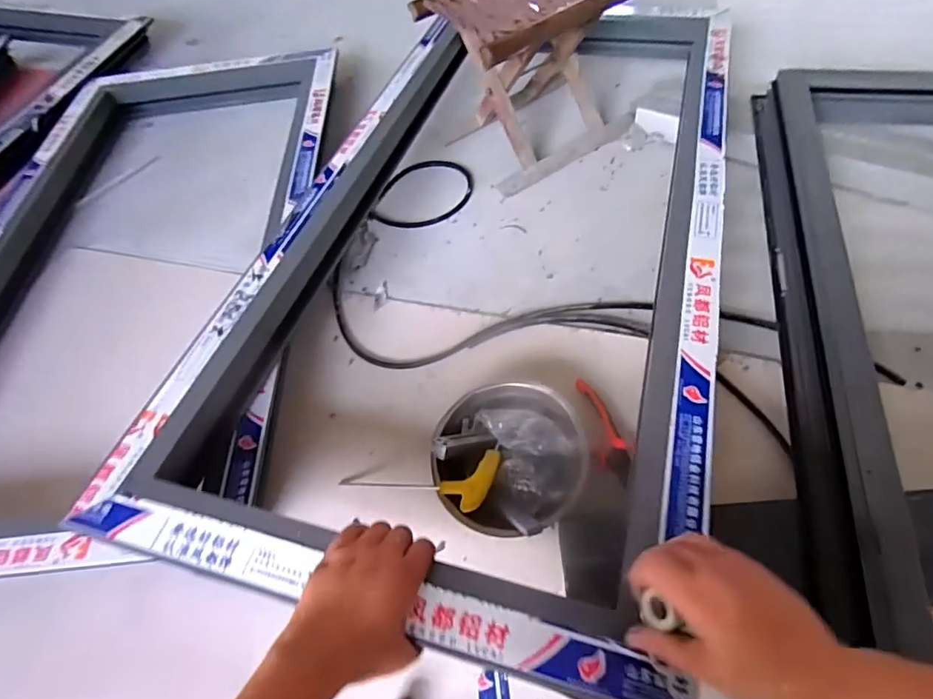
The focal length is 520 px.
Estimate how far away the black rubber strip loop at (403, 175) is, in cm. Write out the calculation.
Opposite edges: (369, 213), (474, 186)
Real size ≈ 20.1 cm
Apparent size = √((474 - 369)² + (213 - 186)²) = 108 px
Depth = focal length × real size / apparent size = 520 × 20.1 / 108 = 96.8 cm
